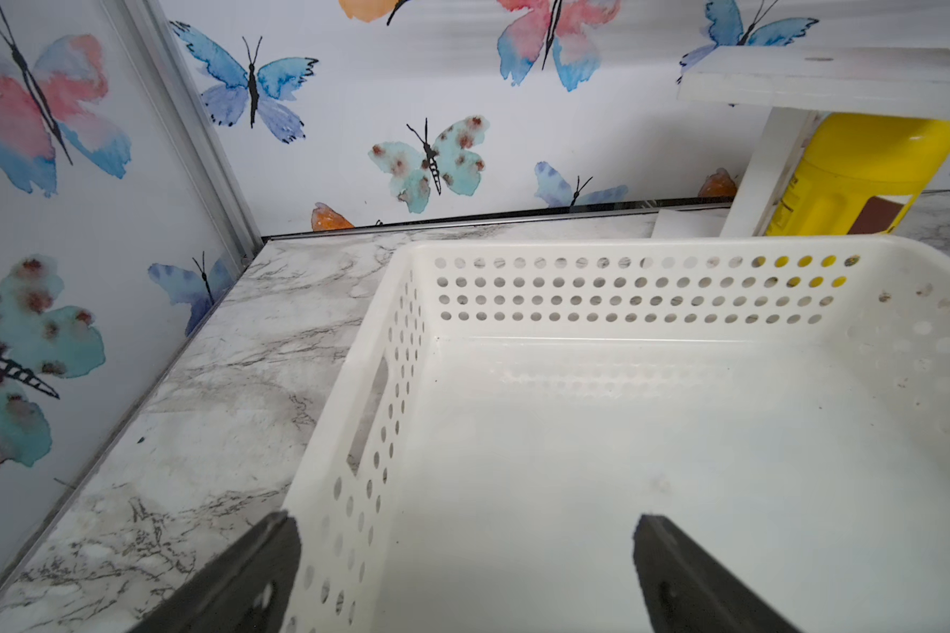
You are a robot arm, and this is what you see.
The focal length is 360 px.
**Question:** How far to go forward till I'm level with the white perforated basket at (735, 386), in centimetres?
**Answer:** 14.3

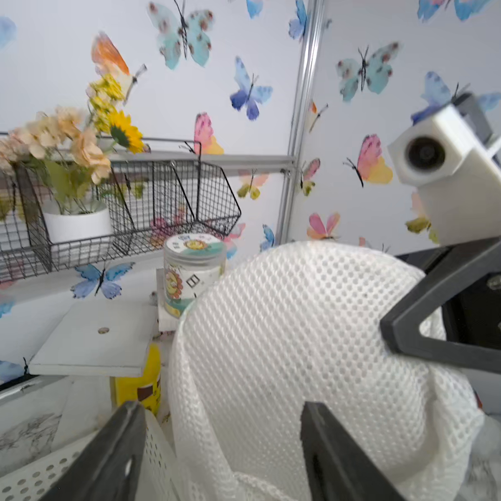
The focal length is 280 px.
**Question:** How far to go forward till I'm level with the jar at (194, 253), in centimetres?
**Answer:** 24.8

